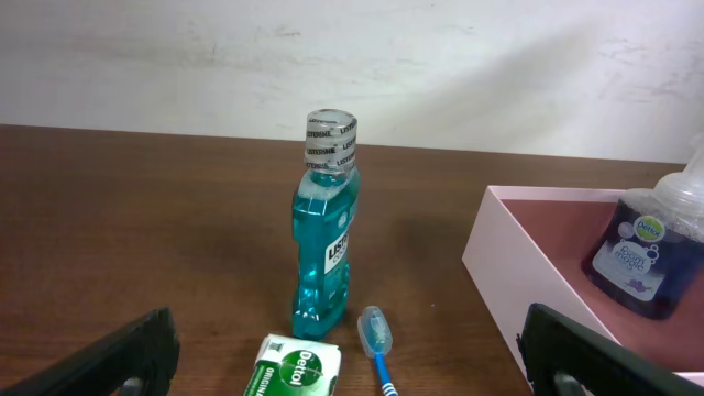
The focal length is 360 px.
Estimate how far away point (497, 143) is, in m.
0.651
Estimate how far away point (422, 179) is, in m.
0.537
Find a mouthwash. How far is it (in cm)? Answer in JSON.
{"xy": [325, 238], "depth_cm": 22.9}
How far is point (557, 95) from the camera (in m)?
0.610
